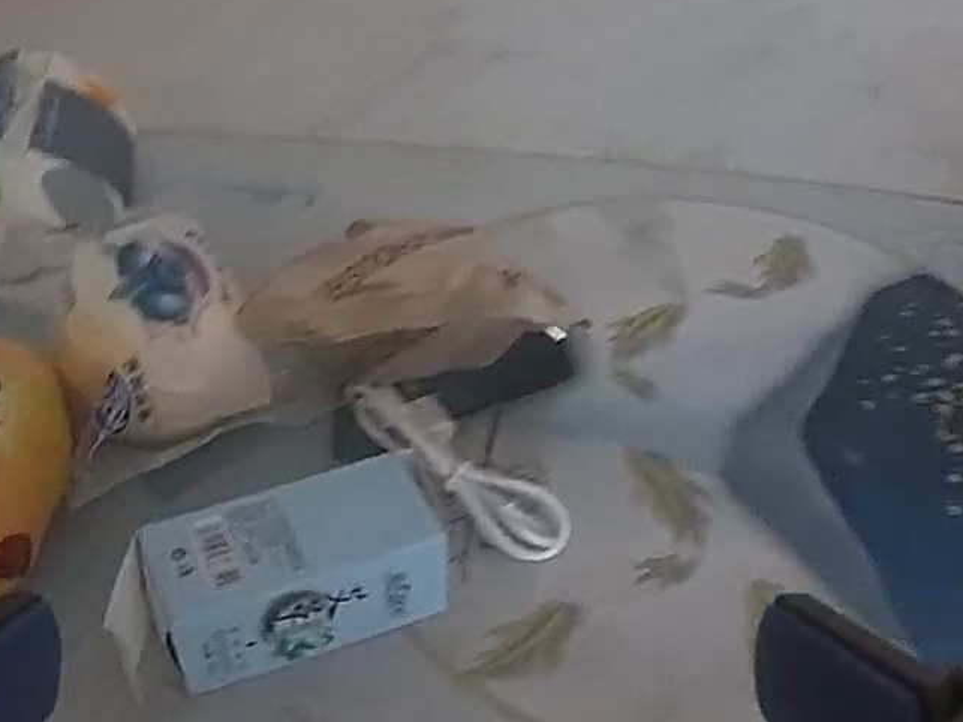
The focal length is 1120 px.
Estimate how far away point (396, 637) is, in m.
0.280
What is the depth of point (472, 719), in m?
0.261
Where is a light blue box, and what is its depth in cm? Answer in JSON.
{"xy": [307, 566], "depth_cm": 25.9}
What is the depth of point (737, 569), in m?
0.295
